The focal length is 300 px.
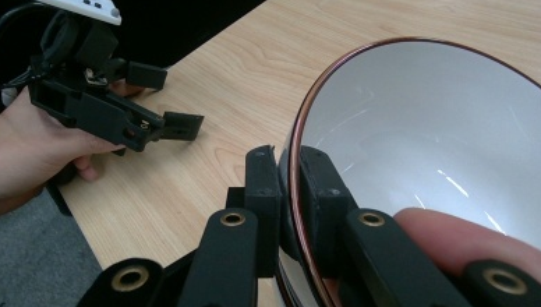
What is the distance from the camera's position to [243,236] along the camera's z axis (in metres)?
0.065

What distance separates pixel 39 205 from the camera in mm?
1161

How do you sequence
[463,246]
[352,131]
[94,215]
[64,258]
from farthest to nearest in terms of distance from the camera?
[64,258]
[94,215]
[352,131]
[463,246]

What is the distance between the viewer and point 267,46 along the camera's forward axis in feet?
1.132

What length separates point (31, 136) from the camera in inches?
8.80

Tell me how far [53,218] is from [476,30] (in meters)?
1.359

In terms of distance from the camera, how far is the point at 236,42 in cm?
36.1

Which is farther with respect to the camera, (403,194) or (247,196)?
(403,194)

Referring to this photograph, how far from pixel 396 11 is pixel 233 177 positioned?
263mm

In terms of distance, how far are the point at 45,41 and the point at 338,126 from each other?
8.58 inches

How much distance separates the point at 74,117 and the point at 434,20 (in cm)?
34.9

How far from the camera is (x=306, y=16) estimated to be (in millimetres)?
367

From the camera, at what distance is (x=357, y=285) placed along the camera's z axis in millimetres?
68

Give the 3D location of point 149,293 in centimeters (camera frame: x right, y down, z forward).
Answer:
(-2.1, 2.5, 5.3)

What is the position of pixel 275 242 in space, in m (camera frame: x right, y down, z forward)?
(0.001, 0.023, 0.080)

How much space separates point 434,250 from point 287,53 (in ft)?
0.955

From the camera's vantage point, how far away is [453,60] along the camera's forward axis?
15.2 centimetres

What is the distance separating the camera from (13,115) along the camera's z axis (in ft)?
0.738

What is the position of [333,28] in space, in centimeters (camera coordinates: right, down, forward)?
(7.1, -14.0, 34.2)

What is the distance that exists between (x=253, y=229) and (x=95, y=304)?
32 millimetres

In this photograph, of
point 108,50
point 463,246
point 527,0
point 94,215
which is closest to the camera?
point 463,246

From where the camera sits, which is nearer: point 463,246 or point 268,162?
point 463,246

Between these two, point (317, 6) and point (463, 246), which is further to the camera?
point (317, 6)
